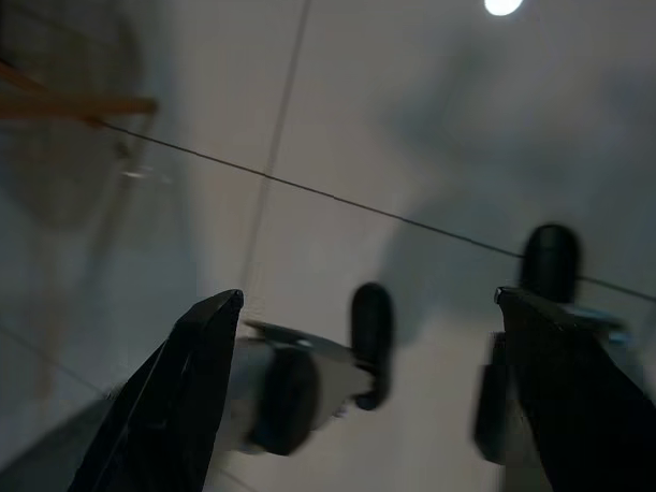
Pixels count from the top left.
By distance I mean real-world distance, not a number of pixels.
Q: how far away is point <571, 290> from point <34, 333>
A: Estimated: 1086 mm.
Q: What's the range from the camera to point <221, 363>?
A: Roughly 94 mm.
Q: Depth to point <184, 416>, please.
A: Around 73 mm.
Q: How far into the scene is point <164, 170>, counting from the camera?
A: Approximately 805 mm.
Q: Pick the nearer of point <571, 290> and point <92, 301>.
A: Point <571, 290>, it seems.
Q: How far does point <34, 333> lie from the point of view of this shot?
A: About 999 mm from the camera.
